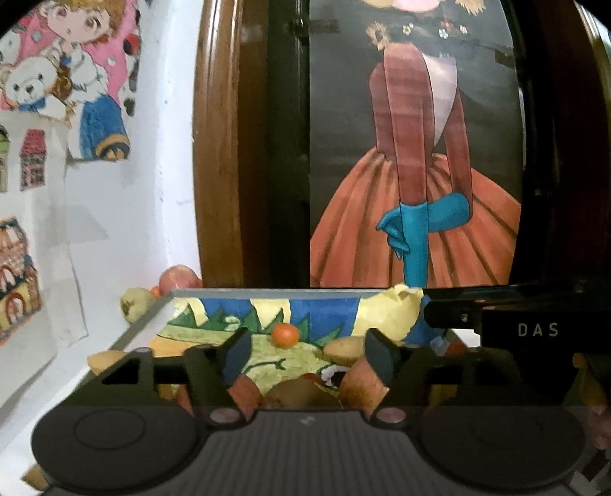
| the shallow grey-rimmed tray camera distance | 0.394 meters. |
| point-to-point distance the small round orange fruit located at [284, 335]–the pale yellow-green fruit located at [133, 305] | 0.214 meters. |
| the reddish apple depth | 0.403 meters. |
